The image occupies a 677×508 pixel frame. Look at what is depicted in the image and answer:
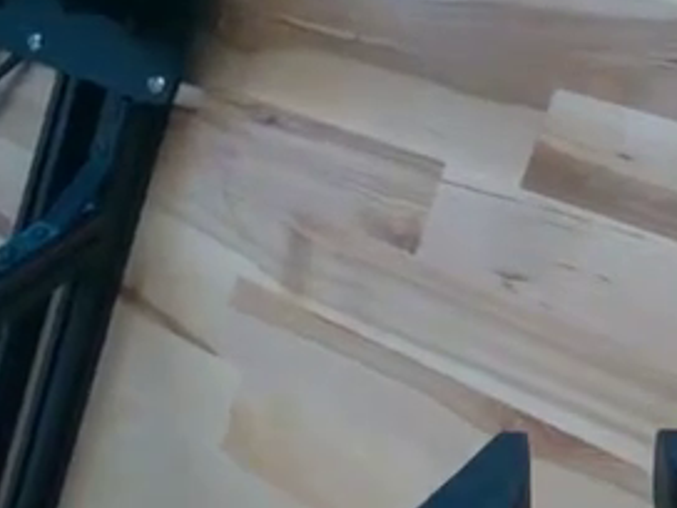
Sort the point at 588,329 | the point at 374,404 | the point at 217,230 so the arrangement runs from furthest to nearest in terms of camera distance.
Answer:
the point at 217,230 → the point at 374,404 → the point at 588,329

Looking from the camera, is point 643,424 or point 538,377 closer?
point 643,424

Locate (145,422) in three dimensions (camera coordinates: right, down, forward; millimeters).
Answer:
(-103, 93, 470)

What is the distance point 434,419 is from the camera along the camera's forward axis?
0.355 metres

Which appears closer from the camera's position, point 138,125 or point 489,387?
point 489,387

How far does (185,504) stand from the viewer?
444mm

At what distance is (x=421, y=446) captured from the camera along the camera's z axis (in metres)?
0.357

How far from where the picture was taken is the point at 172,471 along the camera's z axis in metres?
0.452

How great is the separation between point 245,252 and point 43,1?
0.194m

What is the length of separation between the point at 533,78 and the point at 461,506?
0.962ft

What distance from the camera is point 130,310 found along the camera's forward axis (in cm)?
48.6

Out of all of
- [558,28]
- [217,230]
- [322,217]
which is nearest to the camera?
[558,28]

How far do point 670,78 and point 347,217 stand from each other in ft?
0.538

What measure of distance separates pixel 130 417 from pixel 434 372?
199 millimetres

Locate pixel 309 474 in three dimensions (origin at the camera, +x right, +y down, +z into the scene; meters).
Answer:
(-0.013, 0.107, 0.395)

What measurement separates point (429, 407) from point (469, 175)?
105 mm

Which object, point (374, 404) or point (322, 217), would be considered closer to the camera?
point (374, 404)

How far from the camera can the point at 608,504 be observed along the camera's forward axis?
300 mm

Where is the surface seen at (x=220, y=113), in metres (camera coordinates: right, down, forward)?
(-0.059, -0.073, 0.459)

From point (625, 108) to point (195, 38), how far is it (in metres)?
0.249

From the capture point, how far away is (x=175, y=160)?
0.477m

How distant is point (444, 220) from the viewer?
363 millimetres

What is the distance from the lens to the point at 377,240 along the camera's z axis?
386 millimetres
